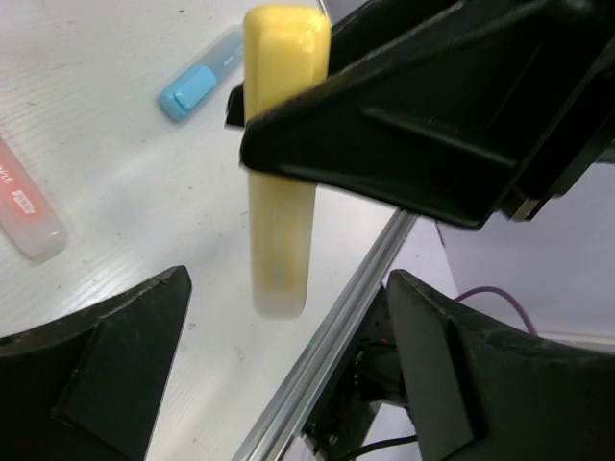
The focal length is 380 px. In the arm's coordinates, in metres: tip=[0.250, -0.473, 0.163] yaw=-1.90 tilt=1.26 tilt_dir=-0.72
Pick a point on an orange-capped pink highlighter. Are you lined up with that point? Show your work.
Orange-capped pink highlighter: at (33, 225)
Spot straight below the gripper: (286, 276)
Gap right in the image ≈ -0.056 m
Gap up in the image ≈ 0.030 m
Image right, in the arm's axes = (cos(yaw), sin(yaw)) = (cos(-1.90), sin(-1.90)) = (-0.323, -0.946)
Image up, in the arm's axes = (-sin(yaw), cos(yaw)) = (0.946, -0.323)
Move = gap right · image right + gap up · image up = -0.056 · (-0.323, -0.946) + 0.030 · (0.946, -0.323) = (0.046, 0.043) m
New position = tip + move = (0.250, -0.473) + (0.046, 0.043) = (0.296, -0.430) m
Distance to move = √(0.046² + 0.043²) = 0.063 m
Lined up (within 0.02 m)? 0.063 ≥ 0.02, so no
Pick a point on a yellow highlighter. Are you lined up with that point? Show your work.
Yellow highlighter: at (286, 38)
Spot straight below the gripper: (286, 276)
Gap right in the image ≈ -0.047 m
Gap up in the image ≈ 0.058 m
Image right, in the arm's axes = (cos(yaw), sin(yaw)) = (cos(-1.90), sin(-1.90)) = (-0.323, -0.946)
Image up, in the arm's axes = (-sin(yaw), cos(yaw)) = (0.946, -0.323)
Move = gap right · image right + gap up · image up = -0.047 · (-0.323, -0.946) + 0.058 · (0.946, -0.323) = (0.070, 0.026) m
New position = tip + move = (0.250, -0.473) + (0.070, 0.026) = (0.320, -0.447) m
Distance to move = √(0.070² + 0.026²) = 0.075 m
Lined up (within 0.02 m)? 0.075 ≥ 0.02, so no
